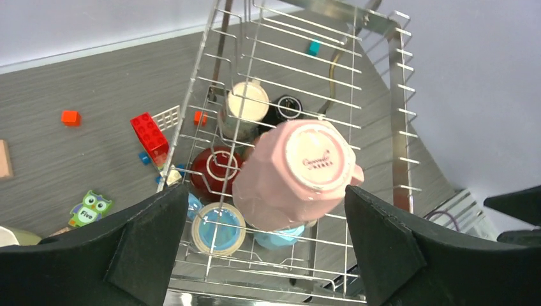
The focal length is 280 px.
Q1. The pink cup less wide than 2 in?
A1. No.

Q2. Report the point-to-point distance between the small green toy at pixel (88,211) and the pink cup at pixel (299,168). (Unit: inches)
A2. 19.8

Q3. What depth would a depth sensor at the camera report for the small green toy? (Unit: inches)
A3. 20.3

